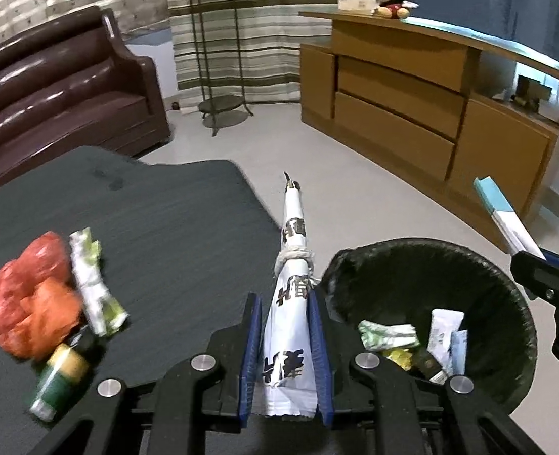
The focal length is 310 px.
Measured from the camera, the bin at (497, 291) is 0.289 meters away.
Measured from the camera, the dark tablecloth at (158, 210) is 0.258 meters away.
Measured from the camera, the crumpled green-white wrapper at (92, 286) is 0.179 meters away.
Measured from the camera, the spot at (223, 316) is 0.175 meters away.
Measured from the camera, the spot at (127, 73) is 1.450 meters away.
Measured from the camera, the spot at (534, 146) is 0.650 meters away.
